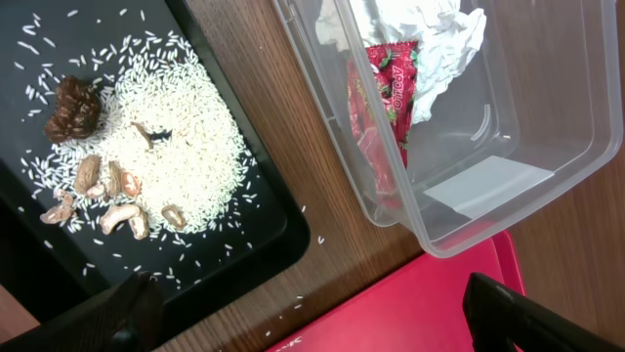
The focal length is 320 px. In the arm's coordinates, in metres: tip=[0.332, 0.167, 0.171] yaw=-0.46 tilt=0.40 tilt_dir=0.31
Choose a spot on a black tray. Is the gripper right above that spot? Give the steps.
Black tray: pixel (232, 273)
Spot straight below the gripper: (250, 179)
Offset right in the image: about -0.018 m
Offset up in the image: about -0.081 m
Image right, in the arm's axes = (cos(yaw), sin(yaw)) = (cos(-0.46), sin(-0.46)) = (0.896, -0.444)
Image up, in the arm's axes = (-sin(yaw), cos(yaw)) = (0.444, 0.896)
Move = offset right * image right + offset up * image up = -0.018 * (0.896, -0.444) + (-0.081) * (0.444, 0.896) = (-0.052, -0.065) m
Target = tip + move = (0.332, 0.167) + (-0.052, -0.065) = (0.280, 0.102) m
Length of the move = sqrt((-0.052)^2 + (-0.065)^2) = 0.083 m
Lined up (within 0.02 m)? 0.083 >= 0.02, so no
